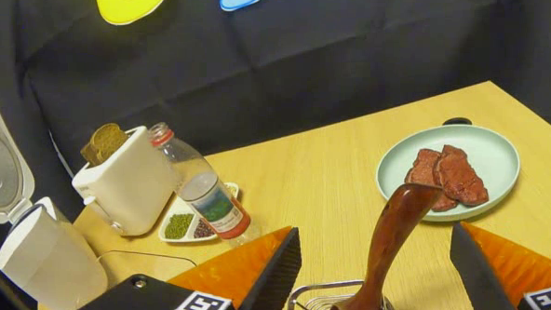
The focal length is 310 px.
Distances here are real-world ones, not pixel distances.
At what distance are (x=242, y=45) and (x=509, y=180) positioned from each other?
67.7cm

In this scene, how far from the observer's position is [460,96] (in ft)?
1.71

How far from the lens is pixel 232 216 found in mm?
403

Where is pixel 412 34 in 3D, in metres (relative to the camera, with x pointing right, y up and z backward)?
(0.317, 0.324, -0.608)

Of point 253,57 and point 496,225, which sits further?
point 253,57

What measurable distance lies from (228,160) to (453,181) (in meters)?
0.52

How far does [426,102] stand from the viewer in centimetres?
56.0

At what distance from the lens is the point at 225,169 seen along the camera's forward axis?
2.238 feet

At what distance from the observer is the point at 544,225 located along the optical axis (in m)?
0.22

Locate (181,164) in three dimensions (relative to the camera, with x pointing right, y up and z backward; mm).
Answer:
(-117, -17, -360)

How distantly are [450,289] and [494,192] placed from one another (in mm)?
146

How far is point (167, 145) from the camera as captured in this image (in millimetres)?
349

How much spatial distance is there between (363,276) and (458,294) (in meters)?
0.11

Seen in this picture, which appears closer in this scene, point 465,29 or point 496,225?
point 496,225

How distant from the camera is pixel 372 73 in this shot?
68.5 cm

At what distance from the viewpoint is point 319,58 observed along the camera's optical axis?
2.284 feet

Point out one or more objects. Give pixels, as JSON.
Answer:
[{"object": "wooden spoon", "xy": [375, 275]}]

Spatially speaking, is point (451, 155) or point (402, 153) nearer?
point (451, 155)
